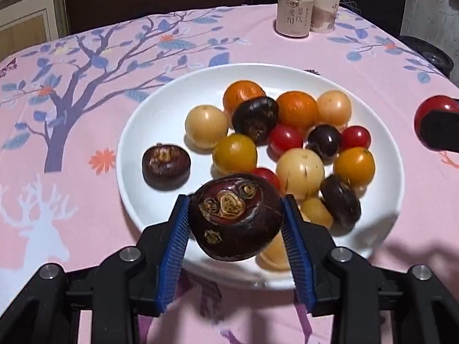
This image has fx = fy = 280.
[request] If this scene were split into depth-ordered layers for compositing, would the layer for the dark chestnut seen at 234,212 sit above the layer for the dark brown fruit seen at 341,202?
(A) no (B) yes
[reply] B
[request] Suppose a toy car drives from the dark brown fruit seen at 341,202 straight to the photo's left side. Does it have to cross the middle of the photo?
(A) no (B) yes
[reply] B
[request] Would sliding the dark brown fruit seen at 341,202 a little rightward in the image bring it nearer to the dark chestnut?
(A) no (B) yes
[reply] A
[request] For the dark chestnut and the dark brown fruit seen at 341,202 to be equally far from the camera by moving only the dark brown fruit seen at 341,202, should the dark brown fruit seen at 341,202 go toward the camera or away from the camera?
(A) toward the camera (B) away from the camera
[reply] A
